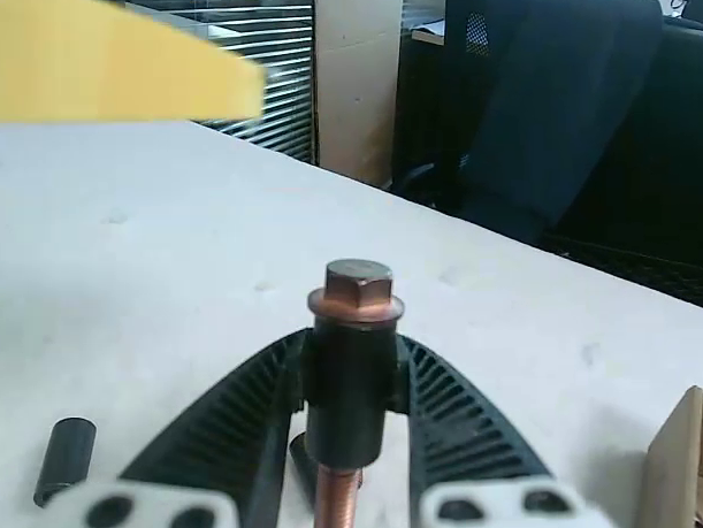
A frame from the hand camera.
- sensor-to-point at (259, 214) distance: 0.44 meters.
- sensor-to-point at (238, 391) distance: 0.10 meters.
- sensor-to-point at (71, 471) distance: 0.22 meters.
